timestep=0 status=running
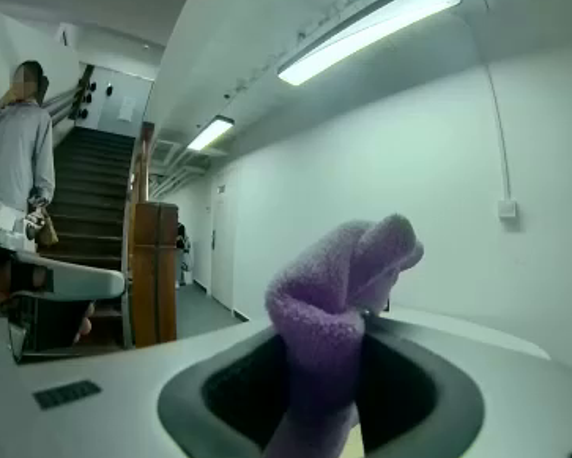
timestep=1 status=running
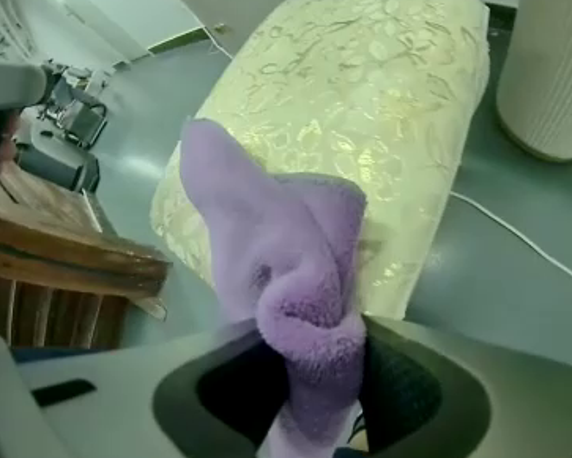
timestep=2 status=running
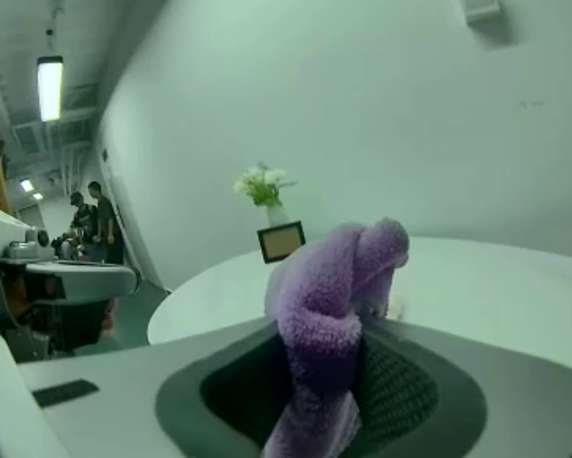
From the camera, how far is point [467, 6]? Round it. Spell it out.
Thirty-three centimetres

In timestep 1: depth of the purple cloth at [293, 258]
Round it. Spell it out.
Nine centimetres

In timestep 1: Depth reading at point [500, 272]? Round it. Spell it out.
Thirty-six centimetres

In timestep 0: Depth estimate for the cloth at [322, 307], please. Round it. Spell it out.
Nine centimetres

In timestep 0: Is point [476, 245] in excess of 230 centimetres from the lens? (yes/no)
No

